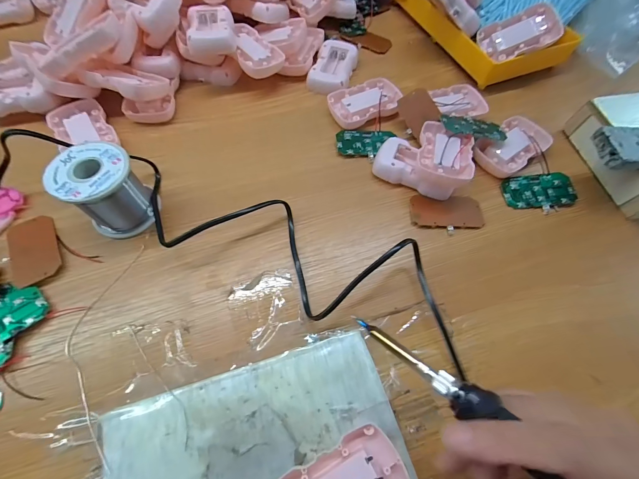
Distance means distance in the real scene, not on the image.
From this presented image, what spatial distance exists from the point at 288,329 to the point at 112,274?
0.543ft

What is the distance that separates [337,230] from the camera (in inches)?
11.76

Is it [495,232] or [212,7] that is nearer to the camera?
[495,232]

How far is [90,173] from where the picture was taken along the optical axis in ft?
0.797

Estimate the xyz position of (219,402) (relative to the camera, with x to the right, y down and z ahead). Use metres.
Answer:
(-0.074, 0.120, 0.220)

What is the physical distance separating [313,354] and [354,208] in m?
0.150

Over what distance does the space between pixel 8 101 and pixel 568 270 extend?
2.019ft

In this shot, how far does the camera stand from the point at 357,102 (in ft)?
1.175

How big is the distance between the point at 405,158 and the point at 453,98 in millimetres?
115

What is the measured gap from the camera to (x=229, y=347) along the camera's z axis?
0.792ft

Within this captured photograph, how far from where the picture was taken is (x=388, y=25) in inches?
18.10

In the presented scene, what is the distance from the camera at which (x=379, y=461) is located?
0.663 feet

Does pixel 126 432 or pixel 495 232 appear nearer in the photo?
pixel 126 432

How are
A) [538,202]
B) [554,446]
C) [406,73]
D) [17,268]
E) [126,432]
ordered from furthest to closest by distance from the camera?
[406,73] > [538,202] > [17,268] > [126,432] > [554,446]

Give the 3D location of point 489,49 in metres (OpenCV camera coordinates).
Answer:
(0.221, -0.248, 0.388)

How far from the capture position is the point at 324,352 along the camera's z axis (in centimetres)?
23.7

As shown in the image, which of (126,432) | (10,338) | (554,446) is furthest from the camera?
(10,338)

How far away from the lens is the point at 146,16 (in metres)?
0.325

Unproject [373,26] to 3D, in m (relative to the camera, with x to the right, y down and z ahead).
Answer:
(0.084, -0.328, 0.458)

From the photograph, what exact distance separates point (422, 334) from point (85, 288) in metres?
0.296

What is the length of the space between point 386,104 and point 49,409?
432 millimetres

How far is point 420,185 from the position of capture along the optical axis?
1.020ft
